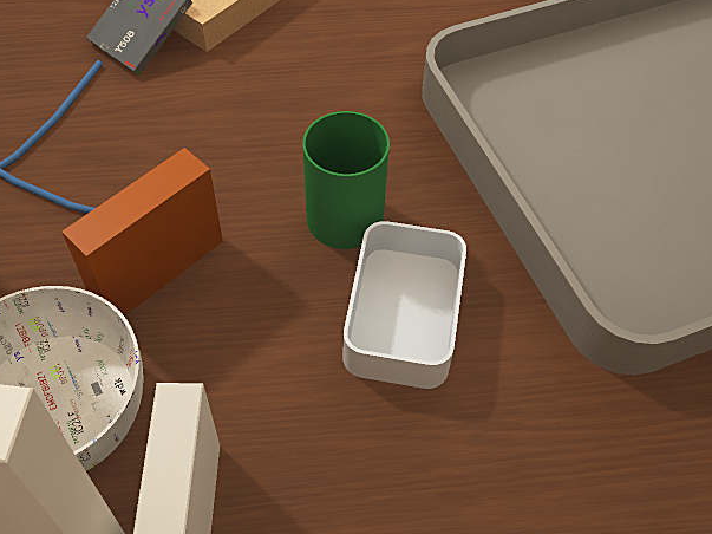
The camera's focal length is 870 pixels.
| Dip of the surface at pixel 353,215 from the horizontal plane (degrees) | 90° |
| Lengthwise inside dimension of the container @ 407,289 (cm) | 9 cm |
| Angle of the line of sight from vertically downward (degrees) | 34° |
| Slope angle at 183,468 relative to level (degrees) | 0° |
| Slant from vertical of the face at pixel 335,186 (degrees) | 0° |
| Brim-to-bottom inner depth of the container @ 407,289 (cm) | 3 cm |
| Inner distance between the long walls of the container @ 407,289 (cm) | 6 cm |
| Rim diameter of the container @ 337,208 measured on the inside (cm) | 5 cm |
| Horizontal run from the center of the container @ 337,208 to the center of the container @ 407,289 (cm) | 9 cm |
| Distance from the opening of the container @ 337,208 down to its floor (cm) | 7 cm |
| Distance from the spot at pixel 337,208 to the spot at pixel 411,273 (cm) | 7 cm |
